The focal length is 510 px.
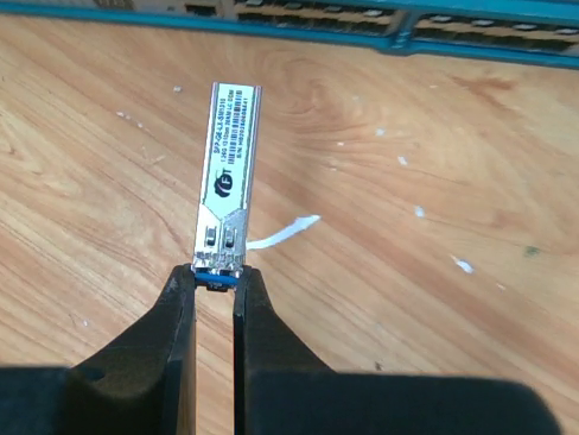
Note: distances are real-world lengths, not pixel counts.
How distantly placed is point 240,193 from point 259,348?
4.7 centimetres

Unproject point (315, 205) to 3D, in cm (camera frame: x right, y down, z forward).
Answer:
(1.0, -0.5, 20.3)

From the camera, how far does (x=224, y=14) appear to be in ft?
0.629

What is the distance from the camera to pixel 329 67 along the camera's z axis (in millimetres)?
208

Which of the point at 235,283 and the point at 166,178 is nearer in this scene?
the point at 235,283

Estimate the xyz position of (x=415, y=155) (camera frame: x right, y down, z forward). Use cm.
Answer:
(4.9, -2.4, 20.5)

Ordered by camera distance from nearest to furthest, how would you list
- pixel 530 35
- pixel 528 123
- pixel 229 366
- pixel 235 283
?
pixel 229 366 → pixel 235 283 → pixel 530 35 → pixel 528 123

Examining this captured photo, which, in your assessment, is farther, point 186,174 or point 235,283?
point 186,174

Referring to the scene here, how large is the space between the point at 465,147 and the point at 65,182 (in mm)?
161

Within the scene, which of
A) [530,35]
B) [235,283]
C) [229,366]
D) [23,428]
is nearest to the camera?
[23,428]

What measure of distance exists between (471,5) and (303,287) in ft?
0.371

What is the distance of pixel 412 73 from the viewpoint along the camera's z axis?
208 mm

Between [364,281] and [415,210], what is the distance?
0.110 ft

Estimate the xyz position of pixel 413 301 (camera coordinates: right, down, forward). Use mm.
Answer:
(47, 32, 200)

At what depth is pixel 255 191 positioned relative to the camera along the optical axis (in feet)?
0.667

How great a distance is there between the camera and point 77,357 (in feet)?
0.646

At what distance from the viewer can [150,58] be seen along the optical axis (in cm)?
20.8

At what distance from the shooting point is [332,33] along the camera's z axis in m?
0.202

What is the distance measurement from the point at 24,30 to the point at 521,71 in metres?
0.206

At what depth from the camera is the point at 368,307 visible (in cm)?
20.0

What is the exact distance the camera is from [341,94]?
20.7 centimetres

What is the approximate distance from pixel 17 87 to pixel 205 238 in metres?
0.141

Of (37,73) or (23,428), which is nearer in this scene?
(23,428)
